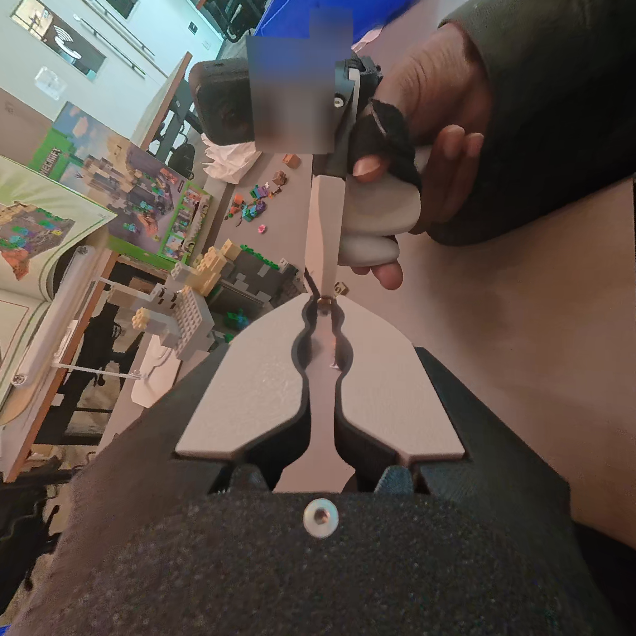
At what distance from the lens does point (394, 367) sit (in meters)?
0.086

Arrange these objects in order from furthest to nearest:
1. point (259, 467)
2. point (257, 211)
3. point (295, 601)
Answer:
point (257, 211), point (259, 467), point (295, 601)

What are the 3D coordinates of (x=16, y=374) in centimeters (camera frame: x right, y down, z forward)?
(-39.1, 7.3, 38.6)

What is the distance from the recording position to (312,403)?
275 millimetres

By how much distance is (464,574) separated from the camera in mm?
42

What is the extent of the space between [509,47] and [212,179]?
69.8 cm

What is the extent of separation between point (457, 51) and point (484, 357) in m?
0.185

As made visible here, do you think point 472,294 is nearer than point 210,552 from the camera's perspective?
No

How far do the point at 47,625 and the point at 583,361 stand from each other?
223 millimetres

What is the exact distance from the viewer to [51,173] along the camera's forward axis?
49.0cm

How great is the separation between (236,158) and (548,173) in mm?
552

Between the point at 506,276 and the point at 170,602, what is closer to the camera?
the point at 170,602

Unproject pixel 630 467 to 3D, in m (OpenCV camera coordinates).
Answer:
(0.151, 0.072, 0.134)

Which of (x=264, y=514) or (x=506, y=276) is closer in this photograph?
(x=264, y=514)

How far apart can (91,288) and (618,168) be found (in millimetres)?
1844

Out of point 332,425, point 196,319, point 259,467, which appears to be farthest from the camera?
point 196,319

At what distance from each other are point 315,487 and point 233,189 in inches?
22.67

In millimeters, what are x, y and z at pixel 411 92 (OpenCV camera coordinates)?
(52, -124, 159)

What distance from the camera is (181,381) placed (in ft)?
0.267

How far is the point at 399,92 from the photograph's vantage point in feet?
0.517

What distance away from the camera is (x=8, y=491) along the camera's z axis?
1.330 meters

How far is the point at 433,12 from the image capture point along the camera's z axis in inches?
14.64

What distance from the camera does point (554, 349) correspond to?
16.9 centimetres
